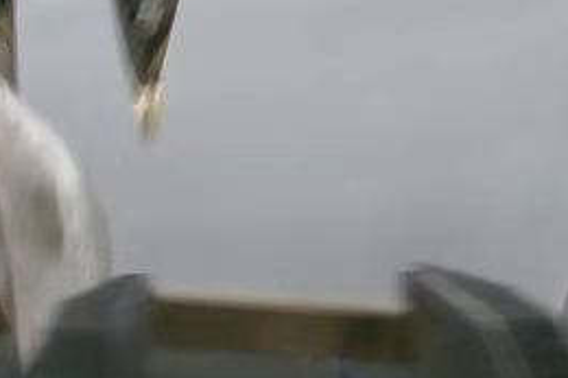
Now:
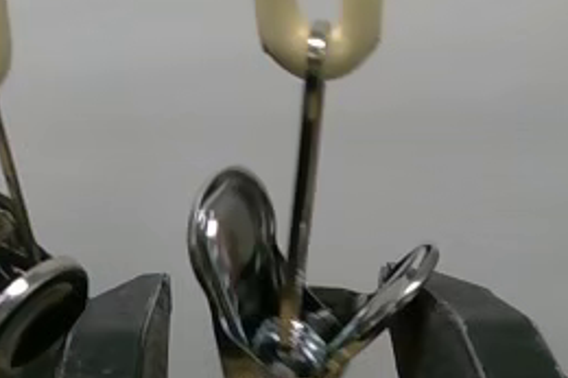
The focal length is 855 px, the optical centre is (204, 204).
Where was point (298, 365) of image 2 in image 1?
moved
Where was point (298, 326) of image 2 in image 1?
moved
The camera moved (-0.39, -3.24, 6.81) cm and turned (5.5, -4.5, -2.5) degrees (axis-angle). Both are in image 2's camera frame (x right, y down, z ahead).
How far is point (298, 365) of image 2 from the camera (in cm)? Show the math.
Same point in image 1: it moved, so can't triangulate
Depth by eye ≈ 9.9 cm
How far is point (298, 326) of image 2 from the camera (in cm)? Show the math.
Same point in image 1: it moved, so can't triangulate
Depth by eye ≈ 10.0 cm
